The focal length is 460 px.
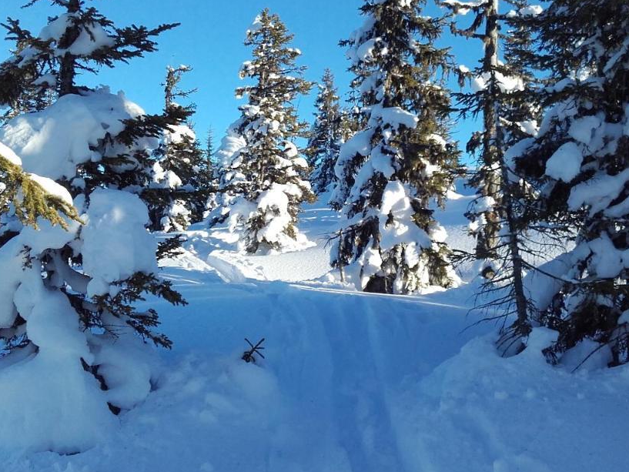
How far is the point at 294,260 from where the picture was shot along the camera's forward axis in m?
24.7

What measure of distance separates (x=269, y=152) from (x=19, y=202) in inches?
888

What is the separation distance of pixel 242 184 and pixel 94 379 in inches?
797

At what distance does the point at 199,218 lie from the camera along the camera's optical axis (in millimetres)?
49193

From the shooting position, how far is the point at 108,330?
7282 millimetres

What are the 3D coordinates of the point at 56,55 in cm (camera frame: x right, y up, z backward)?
(-388, 275, -698)

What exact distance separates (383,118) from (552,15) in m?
7.19

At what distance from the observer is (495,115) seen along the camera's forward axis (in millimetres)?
7650

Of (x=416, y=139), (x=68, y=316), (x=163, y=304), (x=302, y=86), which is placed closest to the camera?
(x=68, y=316)

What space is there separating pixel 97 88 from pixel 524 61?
7.38 meters

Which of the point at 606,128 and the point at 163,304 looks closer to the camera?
the point at 606,128

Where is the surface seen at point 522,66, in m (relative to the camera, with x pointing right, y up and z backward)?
(4.07, 3.31, -8.36)

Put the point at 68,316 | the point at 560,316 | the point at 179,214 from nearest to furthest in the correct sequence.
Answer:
the point at 68,316 → the point at 560,316 → the point at 179,214

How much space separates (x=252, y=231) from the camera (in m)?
27.3

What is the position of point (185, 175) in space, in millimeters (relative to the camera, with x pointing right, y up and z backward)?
(-2086, 1008, -7600)

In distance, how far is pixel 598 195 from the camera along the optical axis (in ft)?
22.1

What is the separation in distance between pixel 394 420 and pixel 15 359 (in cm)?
531

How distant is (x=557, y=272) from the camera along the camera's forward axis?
25.2ft

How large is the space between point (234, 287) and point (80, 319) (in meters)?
7.83

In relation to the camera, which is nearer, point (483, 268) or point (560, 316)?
point (560, 316)

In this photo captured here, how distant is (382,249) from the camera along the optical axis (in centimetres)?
1456

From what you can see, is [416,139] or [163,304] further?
[416,139]

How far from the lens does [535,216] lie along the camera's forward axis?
7.36m
